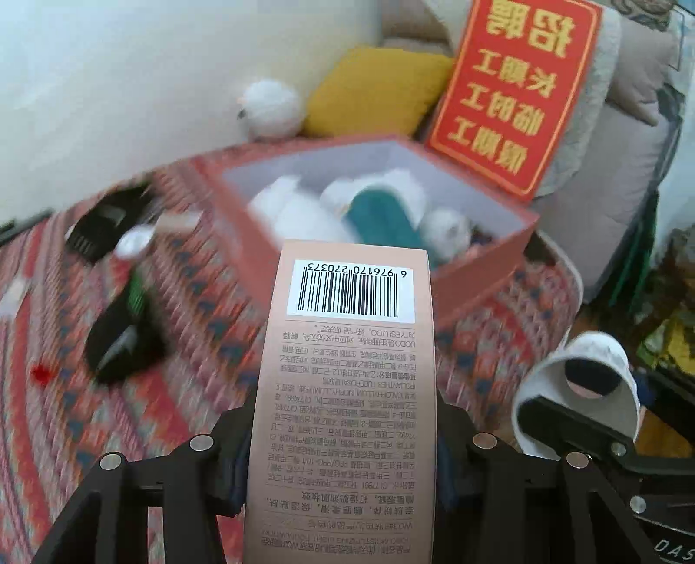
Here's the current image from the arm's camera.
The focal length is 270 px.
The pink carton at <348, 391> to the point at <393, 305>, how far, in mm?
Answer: 33mm
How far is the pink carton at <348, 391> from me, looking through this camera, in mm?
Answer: 78mm
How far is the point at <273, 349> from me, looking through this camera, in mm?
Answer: 85mm
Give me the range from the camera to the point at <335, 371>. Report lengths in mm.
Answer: 80mm
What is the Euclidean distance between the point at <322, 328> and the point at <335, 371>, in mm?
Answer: 15mm
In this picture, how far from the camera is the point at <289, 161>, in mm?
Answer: 349mm
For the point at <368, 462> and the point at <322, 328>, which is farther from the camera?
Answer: the point at <322, 328>
